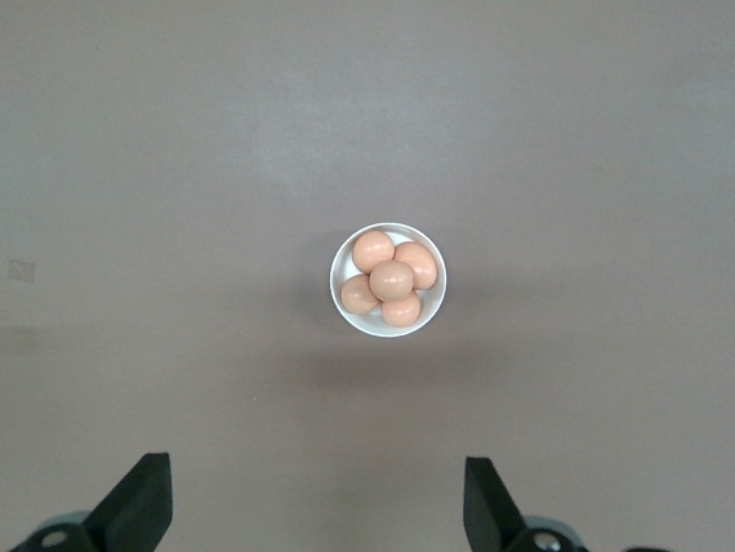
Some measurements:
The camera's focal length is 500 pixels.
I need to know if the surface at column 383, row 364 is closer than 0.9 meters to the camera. Yes.
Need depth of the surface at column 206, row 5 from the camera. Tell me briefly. The surface at column 206, row 5 sits 0.517 meters from the camera.
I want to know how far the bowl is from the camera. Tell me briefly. Relative to the camera, the bowl sits at a depth of 0.536 meters.
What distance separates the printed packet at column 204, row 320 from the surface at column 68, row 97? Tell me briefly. I don't see the printed packet anywhere in the frame.
